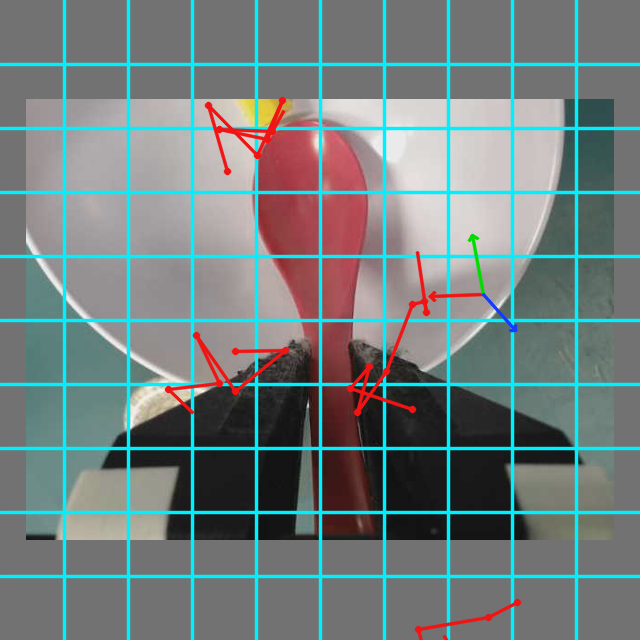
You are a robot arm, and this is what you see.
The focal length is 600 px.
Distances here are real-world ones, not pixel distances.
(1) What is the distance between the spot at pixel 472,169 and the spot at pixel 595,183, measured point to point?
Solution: 59 mm
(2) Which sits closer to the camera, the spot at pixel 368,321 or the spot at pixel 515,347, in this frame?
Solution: the spot at pixel 368,321
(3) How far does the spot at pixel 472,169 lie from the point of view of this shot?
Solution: 174 mm
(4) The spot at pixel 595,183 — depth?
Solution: 204 mm
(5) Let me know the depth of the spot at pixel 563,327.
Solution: 231 mm
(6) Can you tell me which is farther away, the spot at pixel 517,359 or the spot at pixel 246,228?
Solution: the spot at pixel 517,359
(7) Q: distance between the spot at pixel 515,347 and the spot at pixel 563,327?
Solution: 20 mm
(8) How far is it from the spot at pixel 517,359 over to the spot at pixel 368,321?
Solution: 82 mm
